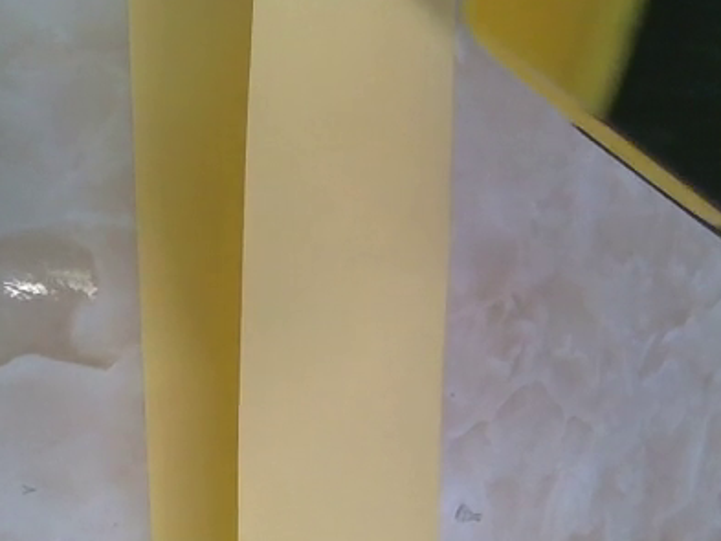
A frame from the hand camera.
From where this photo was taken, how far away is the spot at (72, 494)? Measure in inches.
About 5.6 in.
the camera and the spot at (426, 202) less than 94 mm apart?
No.
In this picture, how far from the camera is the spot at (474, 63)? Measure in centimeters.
About 22.2 cm.
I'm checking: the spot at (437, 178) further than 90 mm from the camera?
Yes.
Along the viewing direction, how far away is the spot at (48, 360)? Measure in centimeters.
About 13.9 cm.
